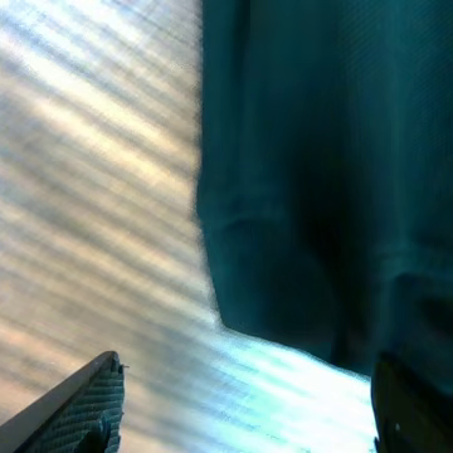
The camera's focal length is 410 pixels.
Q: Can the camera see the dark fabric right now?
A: Yes.
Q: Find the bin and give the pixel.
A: I can't see the bin here.
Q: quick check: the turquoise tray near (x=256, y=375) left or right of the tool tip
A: I can't see the turquoise tray here.
